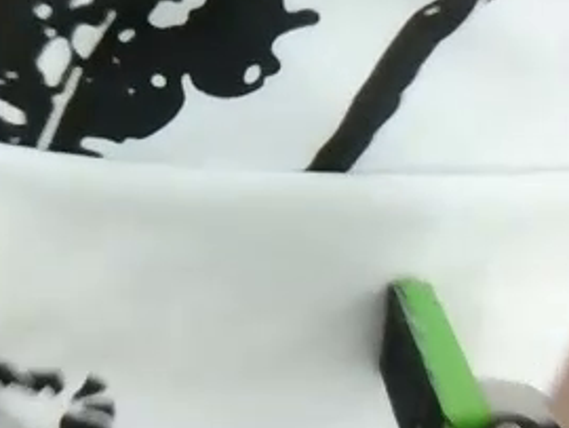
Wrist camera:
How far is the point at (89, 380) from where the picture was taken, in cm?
about 12.7 cm

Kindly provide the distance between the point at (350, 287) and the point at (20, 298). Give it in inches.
about 2.2 in

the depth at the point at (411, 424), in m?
about 0.123 m

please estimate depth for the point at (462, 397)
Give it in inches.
about 4.3 in

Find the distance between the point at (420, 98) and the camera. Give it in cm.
about 12.5 cm

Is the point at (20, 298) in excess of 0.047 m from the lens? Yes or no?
yes

